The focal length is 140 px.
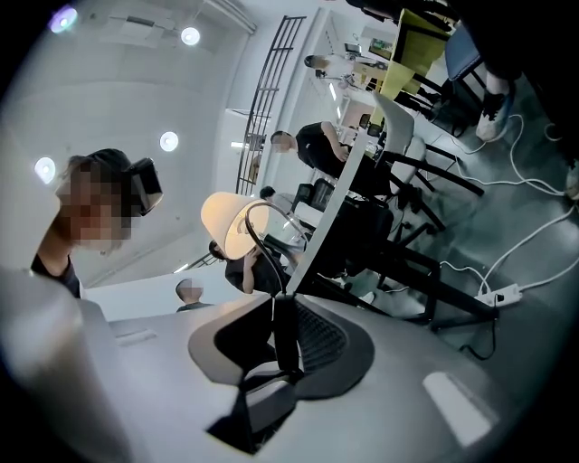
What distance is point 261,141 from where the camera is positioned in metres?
3.343

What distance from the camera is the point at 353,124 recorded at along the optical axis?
5.237 metres

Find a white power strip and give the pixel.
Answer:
[502,294]

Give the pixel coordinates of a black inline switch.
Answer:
(284, 333)

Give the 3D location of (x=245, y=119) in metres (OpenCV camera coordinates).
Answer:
(-1.593, -4.355, 4.545)

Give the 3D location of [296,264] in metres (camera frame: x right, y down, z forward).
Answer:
(0.029, 0.096, 0.362)

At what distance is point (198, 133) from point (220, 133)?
0.736m

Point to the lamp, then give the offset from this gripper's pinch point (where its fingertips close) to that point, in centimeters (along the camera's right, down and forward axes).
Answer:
(238, 226), offset (-14.2, -6.0, 31.5)

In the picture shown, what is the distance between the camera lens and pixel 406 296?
705 millimetres

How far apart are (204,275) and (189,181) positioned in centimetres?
393.8

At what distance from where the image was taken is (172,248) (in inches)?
195.10

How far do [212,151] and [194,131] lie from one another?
2.946 ft

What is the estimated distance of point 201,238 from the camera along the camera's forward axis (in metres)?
6.153

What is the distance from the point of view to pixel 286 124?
8.662 ft

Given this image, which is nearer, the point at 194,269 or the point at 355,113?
the point at 194,269

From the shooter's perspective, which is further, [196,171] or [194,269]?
[196,171]

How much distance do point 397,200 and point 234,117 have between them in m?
5.659

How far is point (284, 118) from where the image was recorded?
101.71 inches

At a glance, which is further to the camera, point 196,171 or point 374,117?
point 196,171

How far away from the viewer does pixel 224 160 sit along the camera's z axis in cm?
488.3
